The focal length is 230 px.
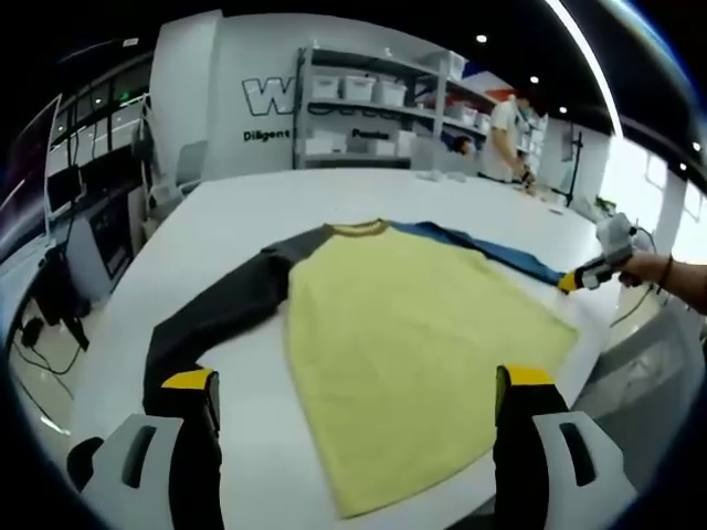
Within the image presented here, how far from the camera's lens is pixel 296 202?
59.7 cm

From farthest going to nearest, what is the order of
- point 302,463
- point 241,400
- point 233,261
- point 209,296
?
1. point 233,261
2. point 209,296
3. point 241,400
4. point 302,463

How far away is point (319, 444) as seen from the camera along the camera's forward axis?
13.8 centimetres

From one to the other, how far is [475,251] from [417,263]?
12.9 cm

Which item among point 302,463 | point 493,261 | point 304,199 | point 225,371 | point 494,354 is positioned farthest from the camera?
point 304,199

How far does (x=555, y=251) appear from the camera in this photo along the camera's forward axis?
1.590 feet

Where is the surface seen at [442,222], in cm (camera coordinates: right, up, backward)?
(20.7, 10.4, -54.6)

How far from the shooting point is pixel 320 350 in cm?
21.7

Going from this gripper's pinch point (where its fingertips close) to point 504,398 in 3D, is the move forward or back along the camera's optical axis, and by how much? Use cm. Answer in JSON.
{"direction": "back", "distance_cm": 5.0}

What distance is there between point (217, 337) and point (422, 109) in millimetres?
2877

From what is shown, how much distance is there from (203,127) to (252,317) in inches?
93.82

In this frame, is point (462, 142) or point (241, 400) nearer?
point (241, 400)

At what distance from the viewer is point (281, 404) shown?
0.539 ft

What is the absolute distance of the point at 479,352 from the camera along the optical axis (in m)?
0.218

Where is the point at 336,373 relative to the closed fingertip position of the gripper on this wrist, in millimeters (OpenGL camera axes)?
(-17, -48, -72)

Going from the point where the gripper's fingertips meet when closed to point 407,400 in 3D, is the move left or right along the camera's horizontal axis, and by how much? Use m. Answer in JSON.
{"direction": "right", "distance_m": 0.045}

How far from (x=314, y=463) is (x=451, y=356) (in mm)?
166

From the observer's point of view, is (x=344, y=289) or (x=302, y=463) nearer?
(x=302, y=463)

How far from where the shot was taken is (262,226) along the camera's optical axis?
0.453m

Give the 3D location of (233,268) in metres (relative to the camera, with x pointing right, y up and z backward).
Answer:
(-0.188, -0.006, -0.320)

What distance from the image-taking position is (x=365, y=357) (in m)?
0.214

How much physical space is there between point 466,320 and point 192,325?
1.053ft

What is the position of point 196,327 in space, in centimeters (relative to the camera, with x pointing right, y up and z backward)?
(-17.5, -6.8, -20.4)

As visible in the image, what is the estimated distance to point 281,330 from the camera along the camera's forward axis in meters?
0.235

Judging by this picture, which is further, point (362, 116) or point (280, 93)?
point (362, 116)

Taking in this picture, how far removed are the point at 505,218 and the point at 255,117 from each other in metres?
2.540

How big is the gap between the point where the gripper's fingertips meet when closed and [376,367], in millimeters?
95
